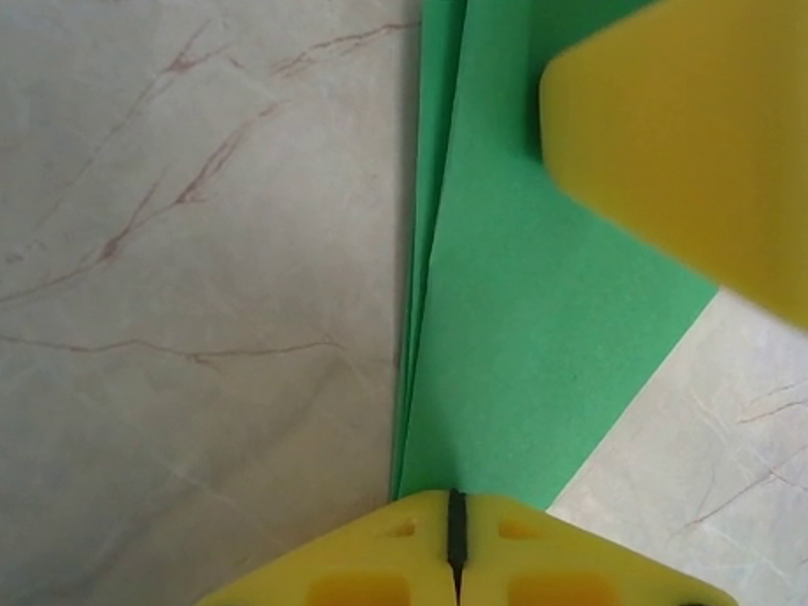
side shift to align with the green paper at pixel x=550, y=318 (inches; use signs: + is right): +0.5
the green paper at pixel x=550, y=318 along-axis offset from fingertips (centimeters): 1.5
